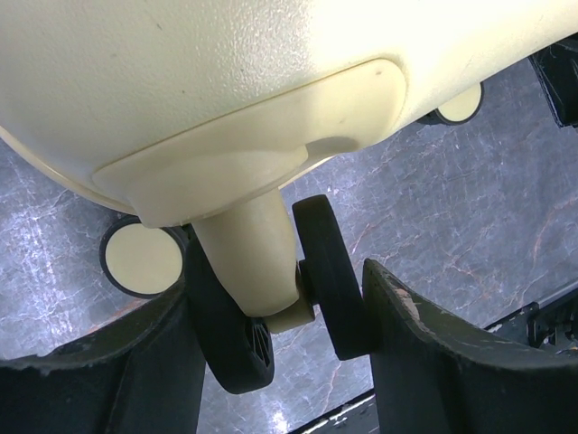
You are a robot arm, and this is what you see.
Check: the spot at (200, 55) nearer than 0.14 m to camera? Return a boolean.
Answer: true
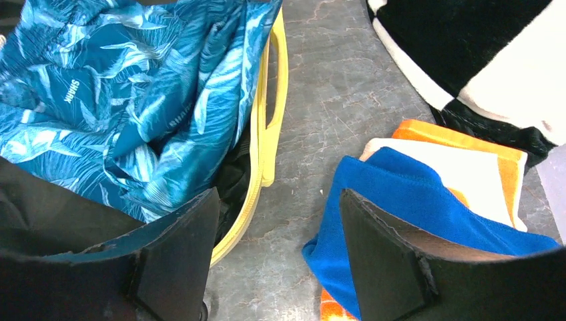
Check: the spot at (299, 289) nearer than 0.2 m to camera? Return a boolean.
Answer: false
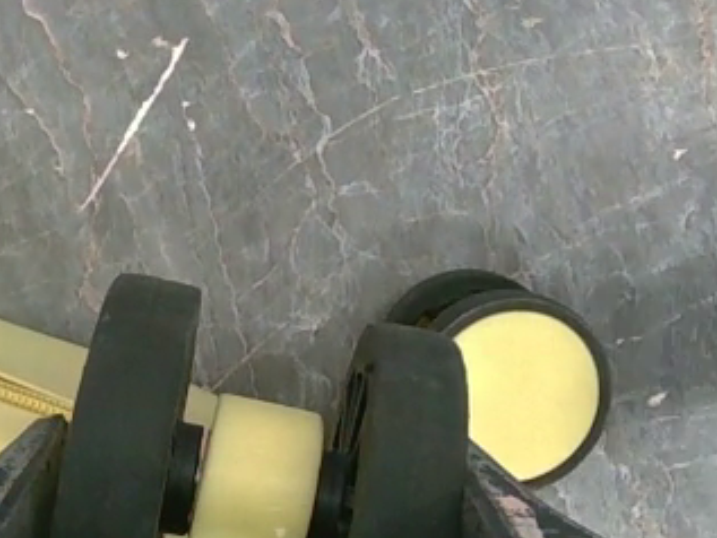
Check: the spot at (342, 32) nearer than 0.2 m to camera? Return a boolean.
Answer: false
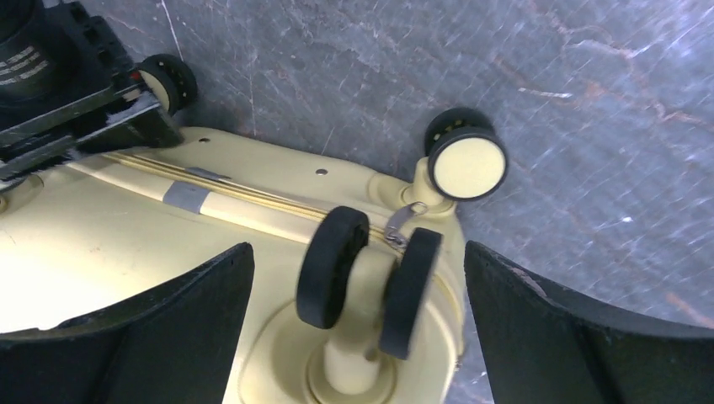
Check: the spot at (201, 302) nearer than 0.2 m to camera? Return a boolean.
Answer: true
